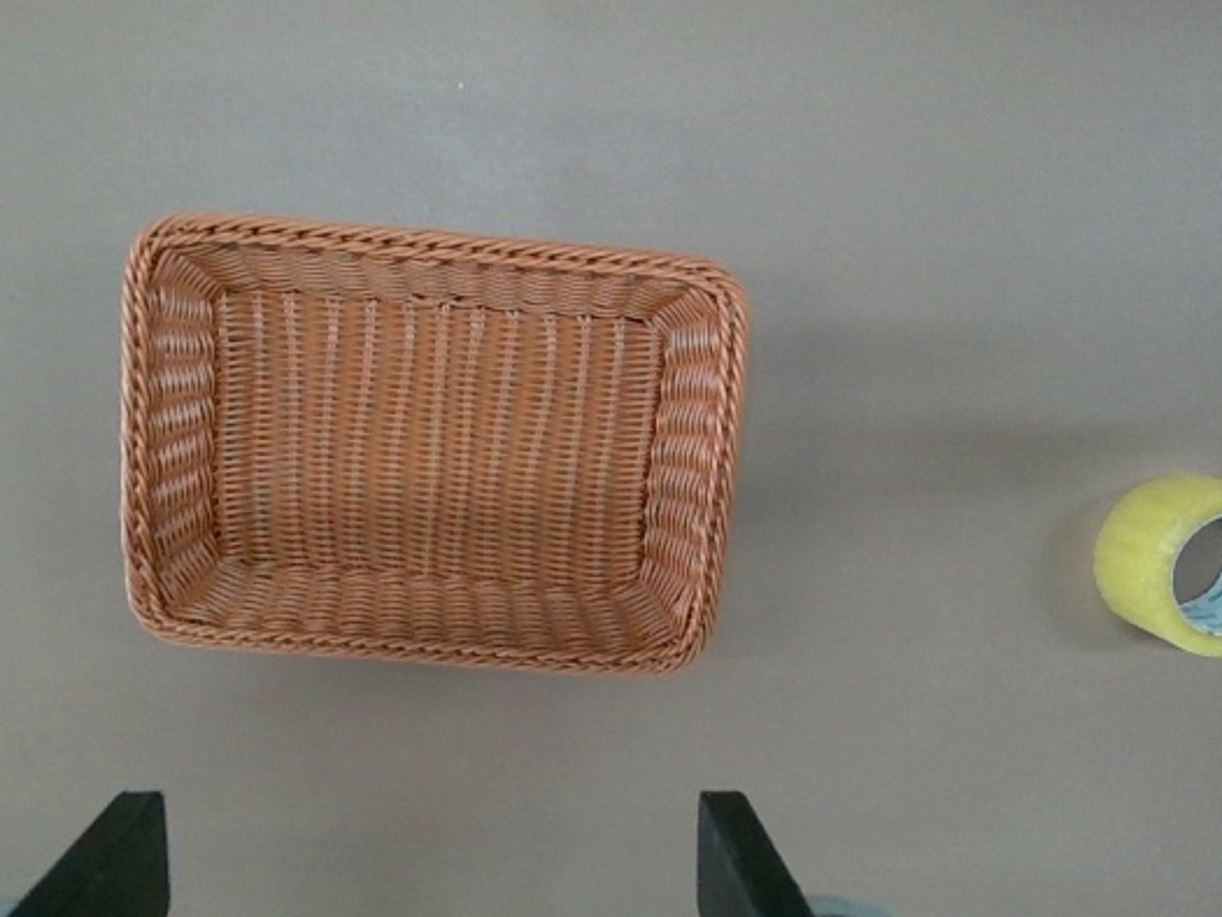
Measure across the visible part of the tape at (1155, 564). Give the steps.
True span: about 10.3 cm
Edge pixels: (1161, 478), (1161, 638)
Span in the image = 638 - 478 = 160 px
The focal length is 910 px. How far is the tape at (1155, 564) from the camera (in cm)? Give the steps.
Distance = focal length * true span / span in the image = 910 * 10.3 / 160 = 58.6 cm
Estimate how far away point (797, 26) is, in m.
0.529
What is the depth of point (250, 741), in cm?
59.6
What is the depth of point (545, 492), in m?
0.572
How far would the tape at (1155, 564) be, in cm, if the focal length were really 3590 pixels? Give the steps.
Distance = focal length * true span / span in the image = 3590 * 10.3 / 160 = 231.1 cm
